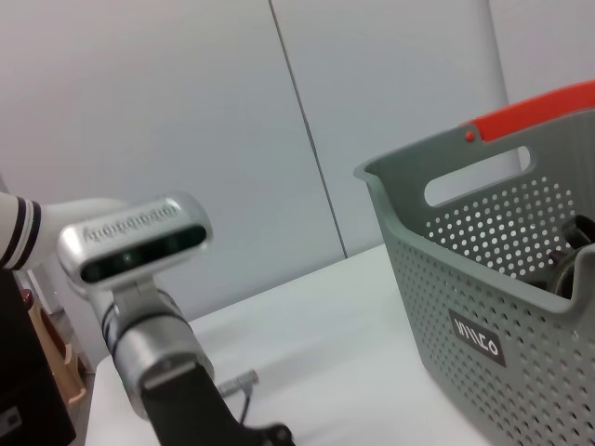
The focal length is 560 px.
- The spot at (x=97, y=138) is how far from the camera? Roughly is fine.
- 75 centimeters.
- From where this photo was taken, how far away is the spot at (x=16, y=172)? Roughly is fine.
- 73 centimeters.
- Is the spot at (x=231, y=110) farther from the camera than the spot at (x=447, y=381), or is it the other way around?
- The spot at (x=231, y=110).
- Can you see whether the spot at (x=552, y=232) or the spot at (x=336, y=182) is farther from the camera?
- The spot at (x=336, y=182).
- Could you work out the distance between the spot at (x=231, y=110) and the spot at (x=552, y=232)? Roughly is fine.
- 44 centimeters.
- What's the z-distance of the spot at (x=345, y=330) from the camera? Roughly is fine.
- 64 centimeters.
